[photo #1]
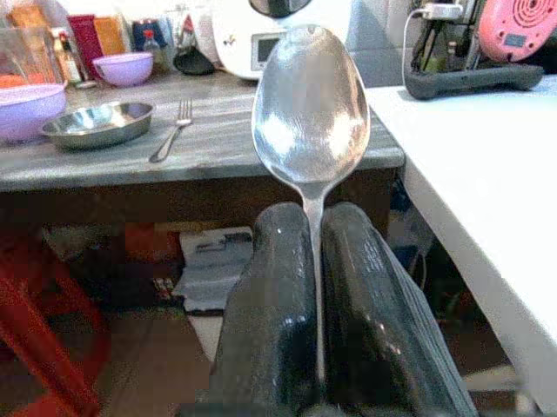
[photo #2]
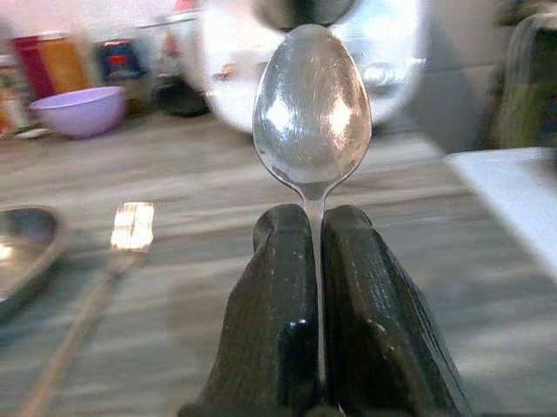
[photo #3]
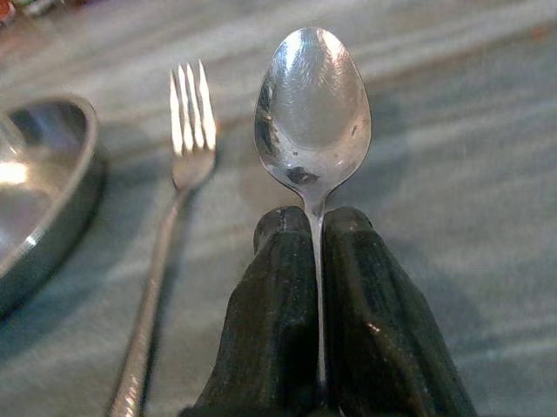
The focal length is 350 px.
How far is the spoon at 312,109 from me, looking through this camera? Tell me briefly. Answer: It's roughly 4.5 in from the lens.
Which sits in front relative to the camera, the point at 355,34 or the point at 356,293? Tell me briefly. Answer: the point at 356,293
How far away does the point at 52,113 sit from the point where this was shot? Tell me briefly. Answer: The camera is 6.6 in from the point at 52,113.
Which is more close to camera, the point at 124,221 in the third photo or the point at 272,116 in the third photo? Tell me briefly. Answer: The closer one is the point at 272,116 in the third photo.
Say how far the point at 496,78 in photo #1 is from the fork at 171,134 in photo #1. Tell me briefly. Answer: I get 19.5 in.
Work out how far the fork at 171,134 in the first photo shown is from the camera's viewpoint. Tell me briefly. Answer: 19.2 in.
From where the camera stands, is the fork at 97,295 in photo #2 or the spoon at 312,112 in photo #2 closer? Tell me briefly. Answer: The spoon, by the look of it.
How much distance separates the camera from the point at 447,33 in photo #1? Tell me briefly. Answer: The point at 447,33 in photo #1 sits about 27.5 in away.
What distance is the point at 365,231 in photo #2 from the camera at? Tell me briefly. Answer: Maybe 3.2 in.
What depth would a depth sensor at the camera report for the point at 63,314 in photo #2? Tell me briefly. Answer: Estimated at 8.6 in.
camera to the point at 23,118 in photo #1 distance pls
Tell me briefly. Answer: It's roughly 19.1 in from the lens.
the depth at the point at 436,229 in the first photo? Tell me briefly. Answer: It's about 11.7 in away.
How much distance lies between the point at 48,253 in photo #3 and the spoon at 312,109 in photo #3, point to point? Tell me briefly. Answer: roughly 4.4 in
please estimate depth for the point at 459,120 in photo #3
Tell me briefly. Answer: Around 4.9 in.
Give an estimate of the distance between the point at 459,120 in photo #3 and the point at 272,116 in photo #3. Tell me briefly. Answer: Around 2.6 in, point to point.
